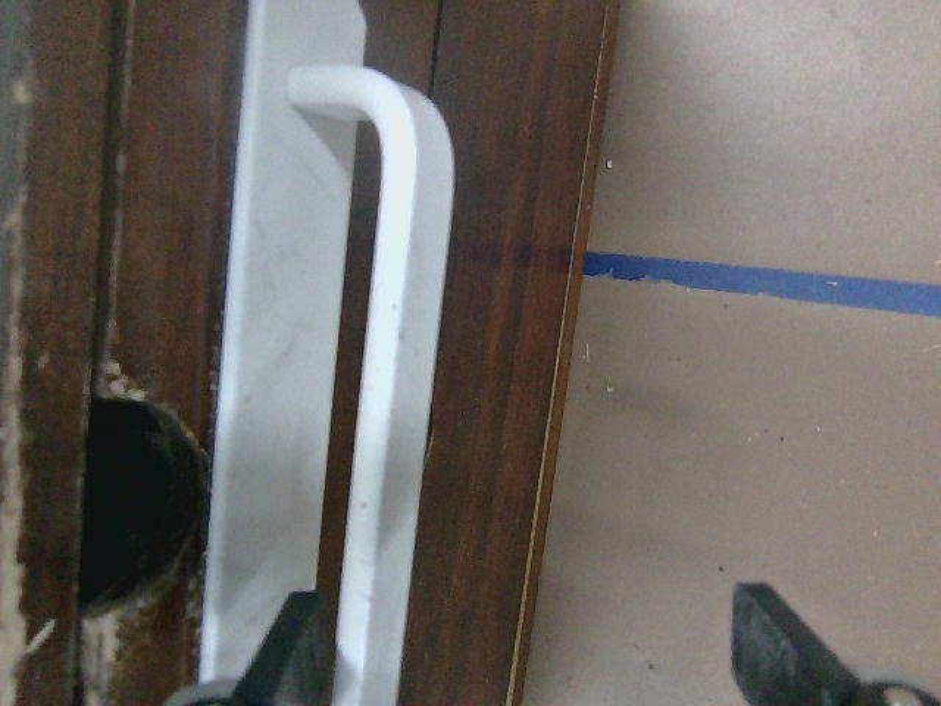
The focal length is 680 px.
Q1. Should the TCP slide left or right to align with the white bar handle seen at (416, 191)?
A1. Left.

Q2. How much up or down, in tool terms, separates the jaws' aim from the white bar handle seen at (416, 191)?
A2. Up 3.5 inches.

